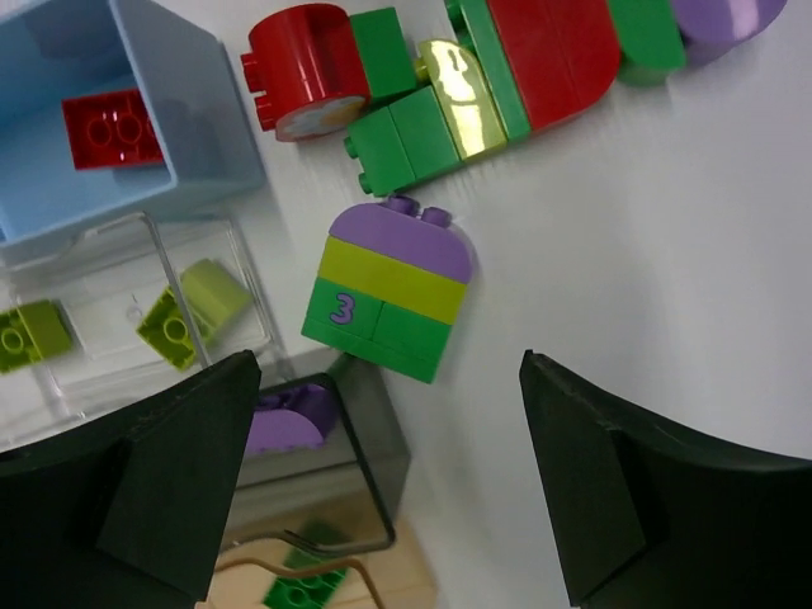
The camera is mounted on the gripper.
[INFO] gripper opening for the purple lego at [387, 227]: 2.6 centimeters
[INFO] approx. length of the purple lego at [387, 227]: 5.4 centimeters
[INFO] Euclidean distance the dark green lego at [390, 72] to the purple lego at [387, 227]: 6.0 centimeters
